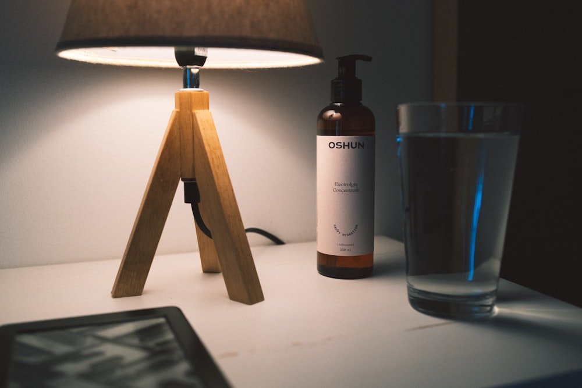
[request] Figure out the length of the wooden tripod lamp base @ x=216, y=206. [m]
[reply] About 0.174 metres.
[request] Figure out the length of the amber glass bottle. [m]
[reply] About 0.189 metres.
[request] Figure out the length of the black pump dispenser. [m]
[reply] About 0.041 metres.
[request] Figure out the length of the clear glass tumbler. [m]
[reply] About 0.158 metres.
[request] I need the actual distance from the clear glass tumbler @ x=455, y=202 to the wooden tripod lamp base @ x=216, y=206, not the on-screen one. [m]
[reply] About 0.189 metres.
